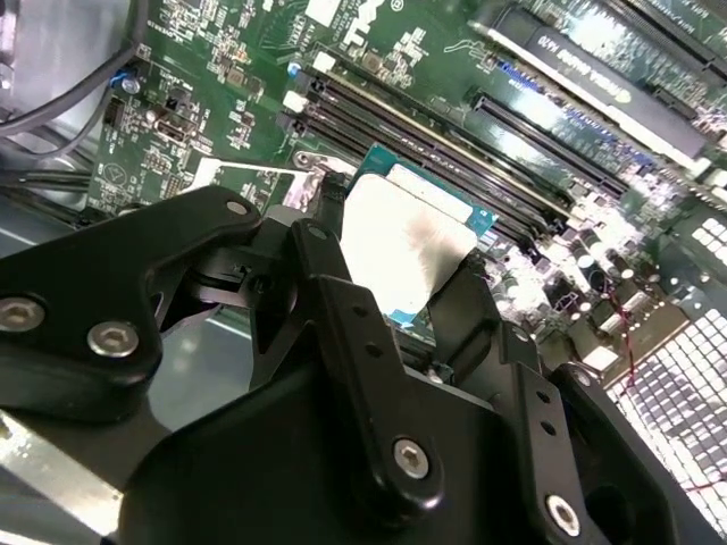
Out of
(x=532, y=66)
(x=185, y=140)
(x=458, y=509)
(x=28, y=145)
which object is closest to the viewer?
(x=458, y=509)

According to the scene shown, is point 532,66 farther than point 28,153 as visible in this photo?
No

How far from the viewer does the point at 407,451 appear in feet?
0.206

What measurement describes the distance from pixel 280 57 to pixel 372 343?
0.172 metres

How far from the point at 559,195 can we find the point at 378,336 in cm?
18.6

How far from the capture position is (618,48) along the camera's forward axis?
195mm

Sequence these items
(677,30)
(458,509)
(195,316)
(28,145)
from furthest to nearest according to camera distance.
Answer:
1. (28,145)
2. (677,30)
3. (195,316)
4. (458,509)

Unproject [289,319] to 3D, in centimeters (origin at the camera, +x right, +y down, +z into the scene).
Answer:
(-1.5, 1.0, 9.4)

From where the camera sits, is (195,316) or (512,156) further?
(512,156)

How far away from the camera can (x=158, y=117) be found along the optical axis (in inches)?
8.33

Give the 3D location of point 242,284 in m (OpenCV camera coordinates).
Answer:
(-0.027, 0.003, 0.103)

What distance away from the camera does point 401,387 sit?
0.238 feet

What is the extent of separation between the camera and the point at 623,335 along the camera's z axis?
260 millimetres

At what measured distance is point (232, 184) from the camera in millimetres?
240

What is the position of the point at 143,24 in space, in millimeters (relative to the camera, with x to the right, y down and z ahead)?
(-94, -106, 192)

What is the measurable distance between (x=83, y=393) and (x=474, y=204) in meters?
0.117

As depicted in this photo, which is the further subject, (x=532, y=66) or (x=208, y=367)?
(x=208, y=367)

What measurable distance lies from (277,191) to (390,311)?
113 millimetres

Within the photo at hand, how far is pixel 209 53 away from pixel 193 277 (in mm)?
150

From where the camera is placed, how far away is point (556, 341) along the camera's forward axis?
27.8 cm

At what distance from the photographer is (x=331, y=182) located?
14.3 cm

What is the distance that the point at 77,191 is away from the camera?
258 mm

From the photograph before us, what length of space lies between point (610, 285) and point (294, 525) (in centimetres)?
24.0
